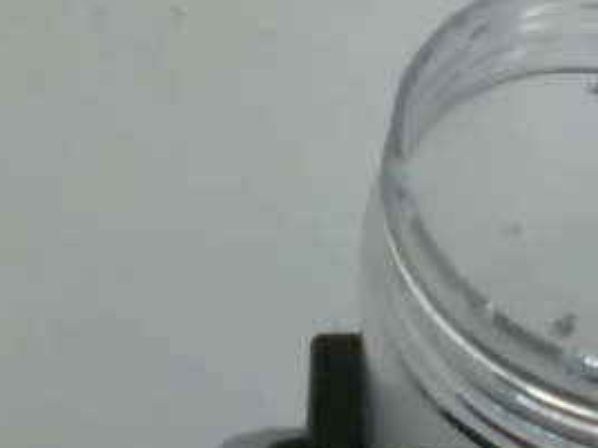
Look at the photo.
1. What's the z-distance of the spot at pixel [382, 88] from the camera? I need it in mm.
About 403 mm from the camera.
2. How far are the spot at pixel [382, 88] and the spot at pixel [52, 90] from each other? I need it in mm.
Estimated: 97 mm.
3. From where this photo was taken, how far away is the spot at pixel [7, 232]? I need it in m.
I'd say 0.364 m.
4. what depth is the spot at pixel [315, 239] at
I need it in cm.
Somewhere near 36.6 cm.
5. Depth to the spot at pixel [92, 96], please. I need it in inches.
Somewhere near 15.6 in.
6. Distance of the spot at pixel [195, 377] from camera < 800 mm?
Yes.
